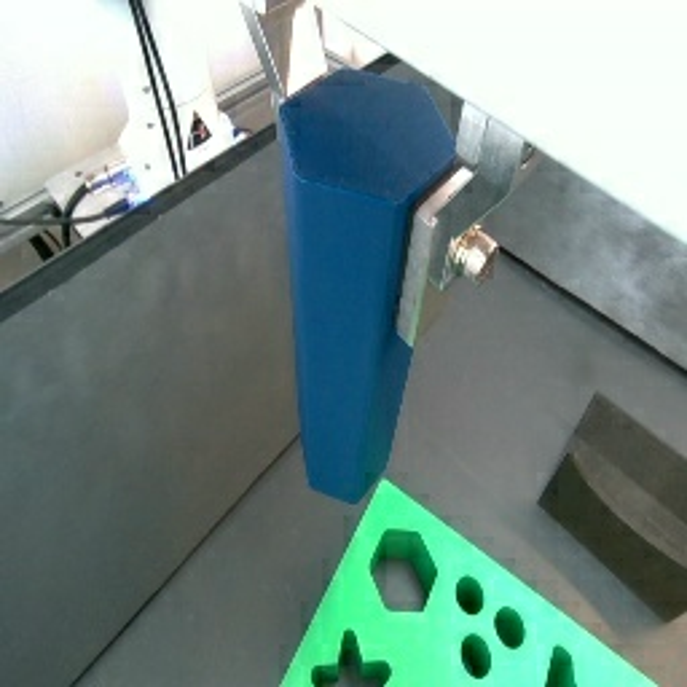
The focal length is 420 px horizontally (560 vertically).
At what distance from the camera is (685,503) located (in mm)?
390

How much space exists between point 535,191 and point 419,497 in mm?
360

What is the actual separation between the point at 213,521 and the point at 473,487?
10.04 inches

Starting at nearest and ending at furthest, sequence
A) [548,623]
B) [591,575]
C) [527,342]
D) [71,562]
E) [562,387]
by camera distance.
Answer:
[548,623] → [71,562] → [591,575] → [562,387] → [527,342]

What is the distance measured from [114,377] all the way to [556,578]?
1.343ft

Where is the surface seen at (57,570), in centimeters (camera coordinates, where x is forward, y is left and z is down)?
(32.8, 21.9, 13.2)

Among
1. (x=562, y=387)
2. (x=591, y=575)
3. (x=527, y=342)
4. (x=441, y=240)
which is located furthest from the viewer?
(x=527, y=342)

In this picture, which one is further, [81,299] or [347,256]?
[81,299]

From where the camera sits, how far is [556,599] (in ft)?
1.199

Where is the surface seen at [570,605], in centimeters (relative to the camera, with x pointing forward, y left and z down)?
(36.3, -20.5, 16.9)

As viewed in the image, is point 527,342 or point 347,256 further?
point 527,342

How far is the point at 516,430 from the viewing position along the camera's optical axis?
17.68 inches

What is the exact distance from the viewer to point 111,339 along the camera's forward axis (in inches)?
13.85

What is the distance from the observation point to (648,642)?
34.8cm

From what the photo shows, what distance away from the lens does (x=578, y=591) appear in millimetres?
368

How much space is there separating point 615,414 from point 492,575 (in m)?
0.202

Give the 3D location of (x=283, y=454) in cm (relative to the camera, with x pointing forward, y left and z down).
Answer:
(43.8, 5.4, 8.5)

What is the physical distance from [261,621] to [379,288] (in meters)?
0.308

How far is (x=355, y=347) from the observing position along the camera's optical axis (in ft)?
0.487

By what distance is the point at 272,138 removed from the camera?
44.1cm

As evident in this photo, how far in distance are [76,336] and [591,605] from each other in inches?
18.43

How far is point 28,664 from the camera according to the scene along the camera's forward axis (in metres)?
0.318

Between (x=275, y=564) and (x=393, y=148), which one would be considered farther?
(x=275, y=564)
